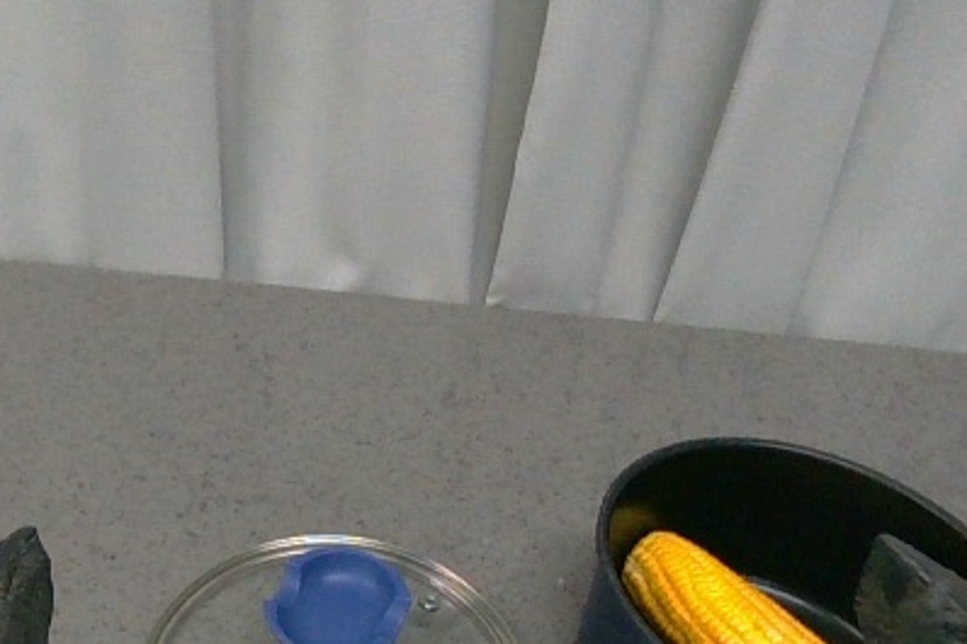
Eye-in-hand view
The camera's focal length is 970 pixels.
Tell me how far the end effector's fingertips are from the pot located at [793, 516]. A rough figure will do. Use a full sentence. -> The distance separating the pot from the fingertips is 41 centimeters.
Along the approach axis only, how far from the fingertips to the corn? A rough figure will do. Use a full sentence. -> In the pointing direction, the distance still to close between the jaws and the corn is 21 centimeters.
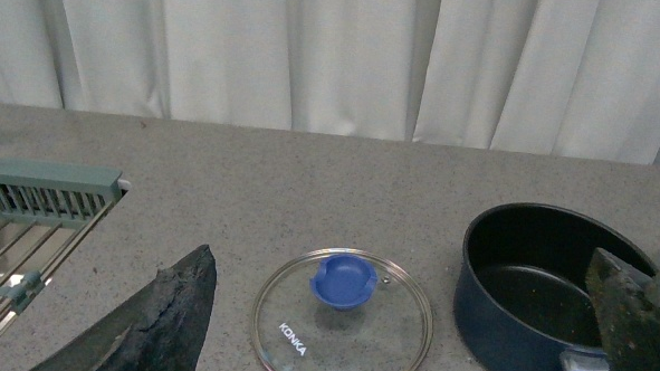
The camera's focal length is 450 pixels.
Tell me how far the end effector's fingertips are from the pot located at [525, 243]. A rough figure will do. Use a full sentence. -> The distance separating the pot located at [525, 243] from the fingertips is 41 centimeters.
Along the approach axis only, how far from the fingertips to the lid knob? A rough figure will do. Use a full sentence. -> In the pointing direction, the distance still to close between the jaws and the lid knob is 22 centimeters.
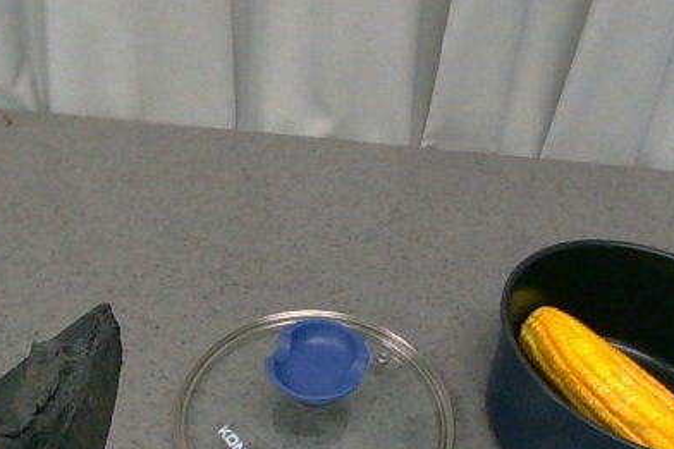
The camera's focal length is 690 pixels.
Tell me how far the end effector's fingertips are from the corn. A rough figure will do. Use a full sentence. -> The distance separating the corn from the fingertips is 32 centimeters.
Along the approach axis only, how far from the fingertips to the lid knob? A rough figure will do. Use a full sentence. -> In the pointing direction, the distance still to close between the jaws and the lid knob is 23 centimeters.
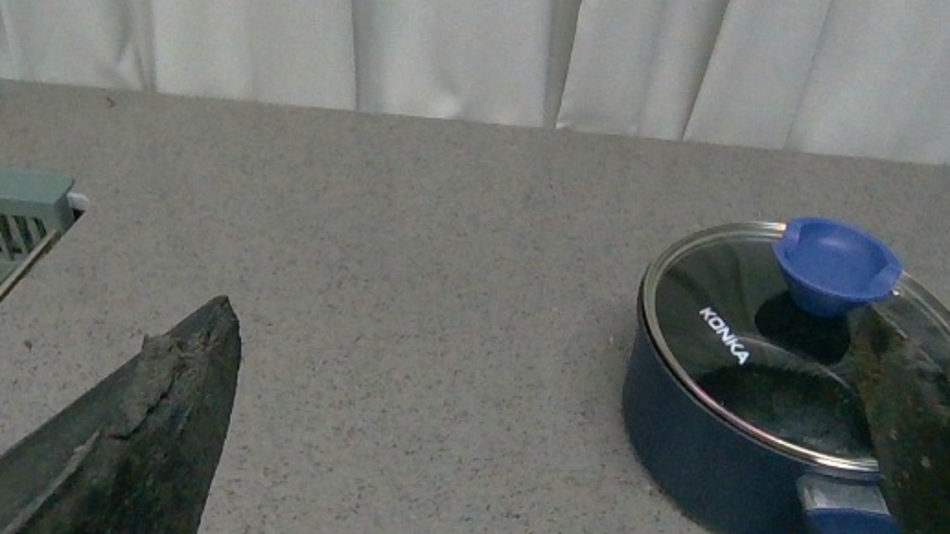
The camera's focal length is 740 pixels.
Tell me how far the end effector's fingertips are from the pot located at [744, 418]. A rough figure will do. Use a full sentence. -> The distance separating the pot from the fingertips is 27 centimeters.
Along the approach axis only, how far from the fingertips to the lid knob? A rough figure will do. Use a full sentence. -> In the pointing direction, the distance still to close between the jaws and the lid knob is 22 centimeters.
